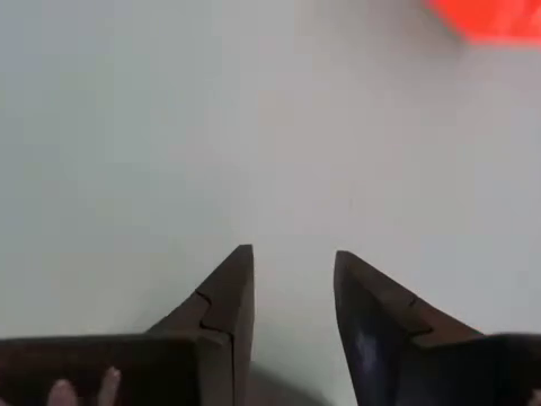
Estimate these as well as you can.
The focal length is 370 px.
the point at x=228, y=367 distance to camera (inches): 2.5
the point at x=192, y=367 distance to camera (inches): 1.6
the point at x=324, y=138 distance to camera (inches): 9.0
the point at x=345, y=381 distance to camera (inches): 11.0
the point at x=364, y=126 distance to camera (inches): 9.3
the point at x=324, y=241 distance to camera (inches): 9.7
